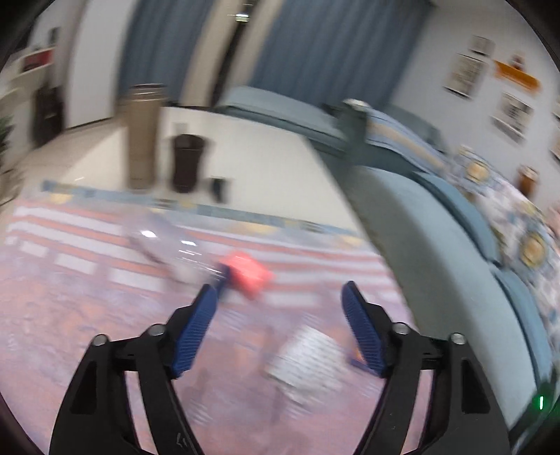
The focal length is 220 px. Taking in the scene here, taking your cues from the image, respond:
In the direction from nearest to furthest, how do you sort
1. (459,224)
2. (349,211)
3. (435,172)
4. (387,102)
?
(349,211) < (459,224) < (435,172) < (387,102)

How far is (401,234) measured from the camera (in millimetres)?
683

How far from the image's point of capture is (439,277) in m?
0.50

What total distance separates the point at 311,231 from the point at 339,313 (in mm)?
169

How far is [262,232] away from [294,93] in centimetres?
191.0

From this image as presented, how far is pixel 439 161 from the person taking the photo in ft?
3.29

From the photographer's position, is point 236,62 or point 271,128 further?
point 236,62

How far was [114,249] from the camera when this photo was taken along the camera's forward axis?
0.22 m

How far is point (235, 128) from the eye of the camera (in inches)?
27.43

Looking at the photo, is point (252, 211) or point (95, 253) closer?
point (95, 253)

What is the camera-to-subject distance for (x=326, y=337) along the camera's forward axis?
0.24m

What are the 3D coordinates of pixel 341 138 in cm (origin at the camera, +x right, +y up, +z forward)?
(33.3, 50.4, 105.7)

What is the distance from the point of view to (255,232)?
33.9cm

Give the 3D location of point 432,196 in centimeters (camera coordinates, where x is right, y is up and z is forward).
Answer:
(74.1, 17.3, 85.4)

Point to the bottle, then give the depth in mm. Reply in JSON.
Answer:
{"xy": [168, 249], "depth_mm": 204}

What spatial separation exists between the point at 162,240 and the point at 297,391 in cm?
21.4

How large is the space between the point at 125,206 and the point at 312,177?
46.9cm

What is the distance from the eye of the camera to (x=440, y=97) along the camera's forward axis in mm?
1224
